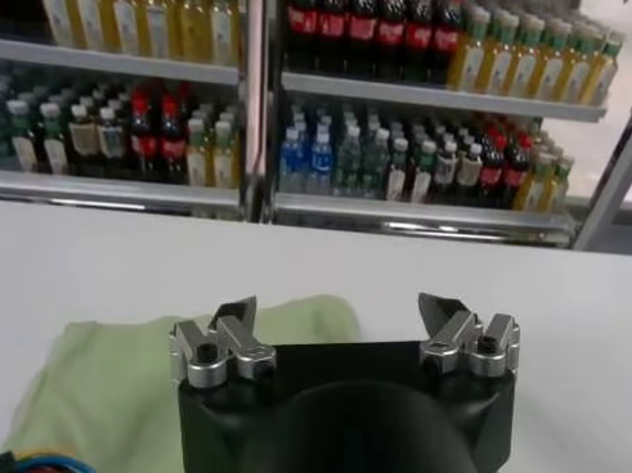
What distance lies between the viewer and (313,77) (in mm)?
1037

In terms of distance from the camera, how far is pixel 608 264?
0.36m

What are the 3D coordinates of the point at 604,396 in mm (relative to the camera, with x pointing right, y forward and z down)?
(173, 240, 96)

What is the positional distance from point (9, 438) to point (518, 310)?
30.0 centimetres

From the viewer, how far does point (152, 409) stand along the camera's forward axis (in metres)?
0.21

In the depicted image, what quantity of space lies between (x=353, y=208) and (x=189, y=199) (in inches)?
16.97

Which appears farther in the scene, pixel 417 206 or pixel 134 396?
pixel 417 206

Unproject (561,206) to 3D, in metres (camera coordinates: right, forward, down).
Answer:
(0.744, 1.234, -0.092)

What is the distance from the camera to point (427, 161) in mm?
1167

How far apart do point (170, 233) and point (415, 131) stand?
1.03 m

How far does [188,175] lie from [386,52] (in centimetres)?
61.5

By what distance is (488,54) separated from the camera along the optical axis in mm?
1040

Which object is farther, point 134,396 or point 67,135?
point 67,135

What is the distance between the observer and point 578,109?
3.539 feet

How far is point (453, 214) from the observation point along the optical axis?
118.6cm

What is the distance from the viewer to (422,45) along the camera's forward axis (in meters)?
1.04

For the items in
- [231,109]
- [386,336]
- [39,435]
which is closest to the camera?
[39,435]

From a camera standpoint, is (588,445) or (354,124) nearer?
(588,445)

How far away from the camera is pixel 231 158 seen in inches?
46.16

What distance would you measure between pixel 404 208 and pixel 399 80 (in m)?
0.34

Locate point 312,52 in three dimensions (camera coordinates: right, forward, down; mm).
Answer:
(-8, 1059, -456)

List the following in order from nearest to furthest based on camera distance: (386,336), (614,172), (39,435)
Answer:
(39,435), (386,336), (614,172)

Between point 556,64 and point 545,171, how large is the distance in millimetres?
290
